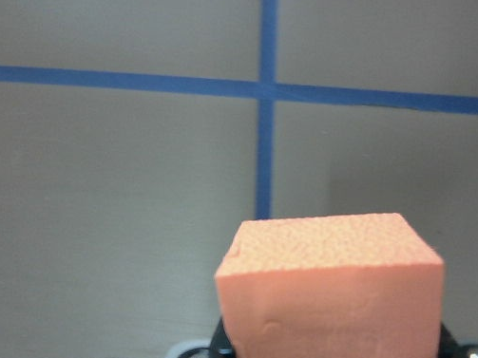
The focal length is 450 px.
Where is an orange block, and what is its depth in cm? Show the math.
Pixel: (329, 300)
Edges: (225, 327), (439, 327)
Span in pixels = 439 - 225 = 214 px
Actual span ≈ 5.6 cm
Distance from the camera = focal length · actual span / span in pixels = 450 · 5.6 / 214 = 11.8 cm
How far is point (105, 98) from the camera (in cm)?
26.3
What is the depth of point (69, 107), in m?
0.27
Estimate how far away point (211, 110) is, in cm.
25.9
